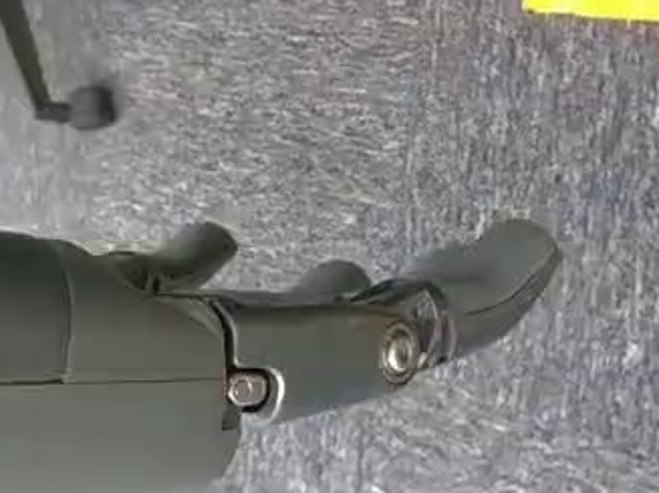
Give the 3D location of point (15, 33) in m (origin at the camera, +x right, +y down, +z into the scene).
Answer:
(-0.382, -0.260, 1.036)

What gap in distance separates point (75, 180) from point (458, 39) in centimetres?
60.3

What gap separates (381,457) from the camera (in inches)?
31.42

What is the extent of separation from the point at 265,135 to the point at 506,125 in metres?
0.277

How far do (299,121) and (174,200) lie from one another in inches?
8.51

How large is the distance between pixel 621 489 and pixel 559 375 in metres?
0.090

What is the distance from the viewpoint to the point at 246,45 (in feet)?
2.850

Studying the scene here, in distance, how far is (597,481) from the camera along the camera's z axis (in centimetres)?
65.5

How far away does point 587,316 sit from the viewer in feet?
2.114

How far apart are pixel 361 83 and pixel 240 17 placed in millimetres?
178

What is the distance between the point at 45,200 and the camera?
116.9 cm

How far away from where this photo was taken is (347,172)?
79.2 centimetres

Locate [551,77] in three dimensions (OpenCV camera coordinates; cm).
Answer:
(16.5, -12.6, 64.3)

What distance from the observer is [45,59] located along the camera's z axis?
1137 millimetres

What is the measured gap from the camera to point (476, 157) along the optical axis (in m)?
0.697

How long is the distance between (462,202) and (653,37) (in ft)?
0.650

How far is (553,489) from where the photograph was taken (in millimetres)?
680

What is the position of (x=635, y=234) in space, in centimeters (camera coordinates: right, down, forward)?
(21.4, -0.9, 61.3)
